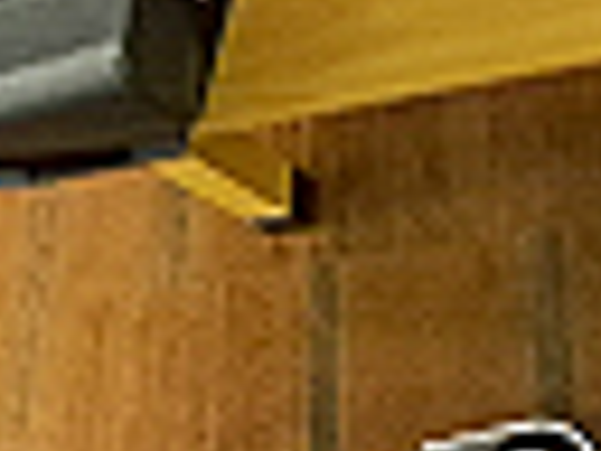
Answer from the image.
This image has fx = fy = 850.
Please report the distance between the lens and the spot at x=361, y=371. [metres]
1.111 metres
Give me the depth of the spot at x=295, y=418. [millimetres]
1148 millimetres
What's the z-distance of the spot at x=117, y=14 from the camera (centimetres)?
31.4 centimetres
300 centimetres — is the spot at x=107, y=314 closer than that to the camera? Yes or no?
yes
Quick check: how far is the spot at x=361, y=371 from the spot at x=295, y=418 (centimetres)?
11.5 centimetres
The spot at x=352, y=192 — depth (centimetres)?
120.3 centimetres
